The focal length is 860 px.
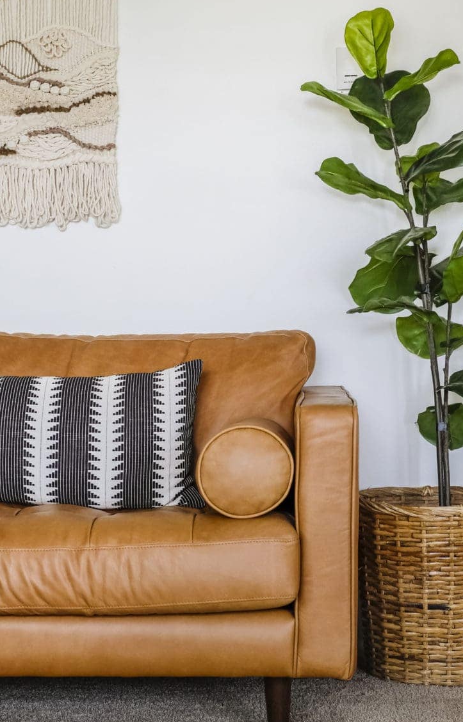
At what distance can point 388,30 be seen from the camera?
7.13 feet

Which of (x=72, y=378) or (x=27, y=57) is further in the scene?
(x=27, y=57)

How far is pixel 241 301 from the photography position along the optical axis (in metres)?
2.56

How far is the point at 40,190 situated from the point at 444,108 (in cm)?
122

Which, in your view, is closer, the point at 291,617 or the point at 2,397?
the point at 291,617

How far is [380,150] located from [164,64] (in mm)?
694

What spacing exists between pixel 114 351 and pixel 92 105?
806 millimetres

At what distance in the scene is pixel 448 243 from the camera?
8.16ft

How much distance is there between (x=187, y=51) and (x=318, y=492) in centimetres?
147

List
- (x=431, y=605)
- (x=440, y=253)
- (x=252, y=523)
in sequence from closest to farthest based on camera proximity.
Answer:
(x=252, y=523)
(x=431, y=605)
(x=440, y=253)

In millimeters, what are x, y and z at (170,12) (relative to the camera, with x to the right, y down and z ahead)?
(-184, -1042, 2544)

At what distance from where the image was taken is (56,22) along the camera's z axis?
8.41 ft

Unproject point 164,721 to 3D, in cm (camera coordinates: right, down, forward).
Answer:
(-14, 76, 185)

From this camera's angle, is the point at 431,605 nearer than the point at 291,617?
No

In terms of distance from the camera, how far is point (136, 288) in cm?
258

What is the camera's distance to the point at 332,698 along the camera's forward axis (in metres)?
1.98

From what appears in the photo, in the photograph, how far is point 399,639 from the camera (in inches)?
81.7

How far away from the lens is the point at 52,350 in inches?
89.5

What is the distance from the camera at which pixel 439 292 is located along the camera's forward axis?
87.2 inches

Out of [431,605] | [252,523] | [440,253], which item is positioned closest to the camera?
[252,523]

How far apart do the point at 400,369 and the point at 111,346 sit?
849mm

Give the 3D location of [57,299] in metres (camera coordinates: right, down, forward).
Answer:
(-0.52, -0.19, 2.60)

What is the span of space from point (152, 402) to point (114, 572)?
46 centimetres
